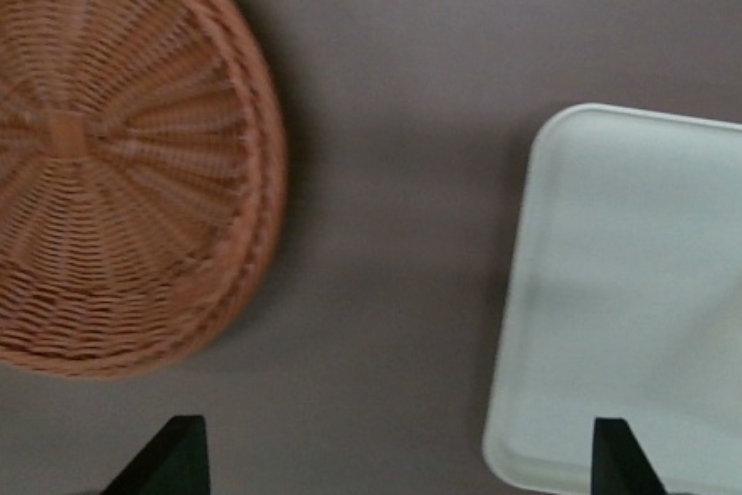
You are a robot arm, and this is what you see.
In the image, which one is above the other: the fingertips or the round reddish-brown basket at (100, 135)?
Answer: In the image, the round reddish-brown basket at (100, 135) is above the fingertips.
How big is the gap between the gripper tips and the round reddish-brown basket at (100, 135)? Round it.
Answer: About 0.33 m straight-line.
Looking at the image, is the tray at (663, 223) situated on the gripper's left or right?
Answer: Right, as far as I can tell.
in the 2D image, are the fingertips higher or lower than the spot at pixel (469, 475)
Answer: The fingertips are higher in the 2D image.
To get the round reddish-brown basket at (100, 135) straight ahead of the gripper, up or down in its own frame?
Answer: Go up.
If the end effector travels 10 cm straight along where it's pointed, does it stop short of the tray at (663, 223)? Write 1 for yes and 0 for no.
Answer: 1
